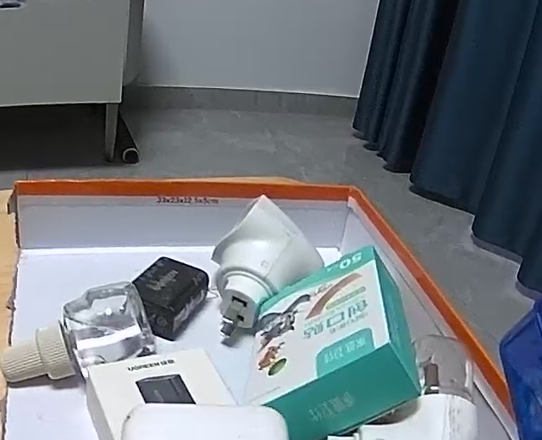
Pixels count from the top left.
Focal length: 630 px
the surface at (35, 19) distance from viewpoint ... 1.16 meters
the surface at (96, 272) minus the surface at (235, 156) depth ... -1.25 meters
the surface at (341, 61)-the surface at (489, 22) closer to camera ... the surface at (489, 22)
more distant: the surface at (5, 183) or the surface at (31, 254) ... the surface at (5, 183)
